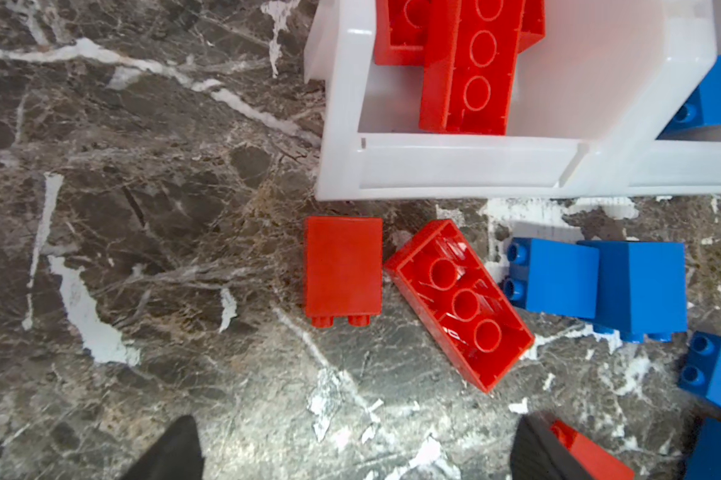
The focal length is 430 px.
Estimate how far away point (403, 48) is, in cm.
17.5
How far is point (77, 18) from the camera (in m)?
0.171
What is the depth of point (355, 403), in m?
0.188
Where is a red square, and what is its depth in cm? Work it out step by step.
Position in the image: (344, 269)
Edges: (304, 272), (382, 272)
Size in pixels = 382 − 304 = 78 px
True size ≈ 3.2 cm
Depth = focal length × true size / size in pixels = 430 × 3.2 / 78 = 17.6 cm
